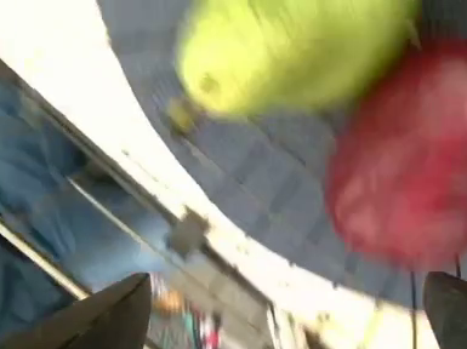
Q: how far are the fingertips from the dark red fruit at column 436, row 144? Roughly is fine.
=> 7 cm
